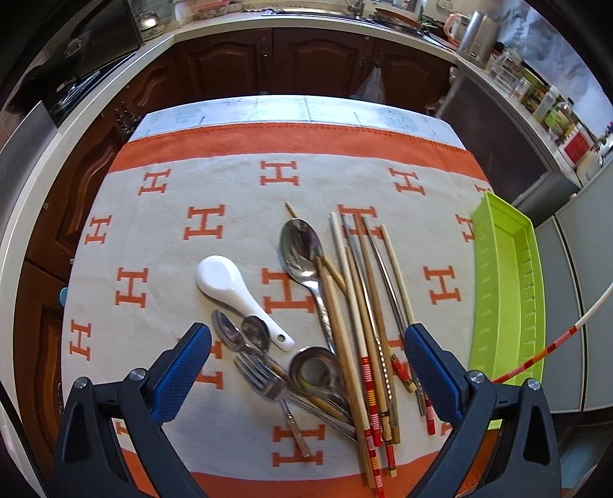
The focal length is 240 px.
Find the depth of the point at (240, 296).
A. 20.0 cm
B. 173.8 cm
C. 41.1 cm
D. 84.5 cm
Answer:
A
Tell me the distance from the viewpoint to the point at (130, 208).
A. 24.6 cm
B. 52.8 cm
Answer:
A
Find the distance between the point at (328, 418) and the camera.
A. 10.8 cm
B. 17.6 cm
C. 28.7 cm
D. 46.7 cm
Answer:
B
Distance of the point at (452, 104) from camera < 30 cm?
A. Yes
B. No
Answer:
B
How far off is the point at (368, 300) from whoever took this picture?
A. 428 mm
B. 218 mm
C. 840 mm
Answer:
B
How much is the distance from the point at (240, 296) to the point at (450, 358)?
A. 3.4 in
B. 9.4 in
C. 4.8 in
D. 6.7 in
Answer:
D
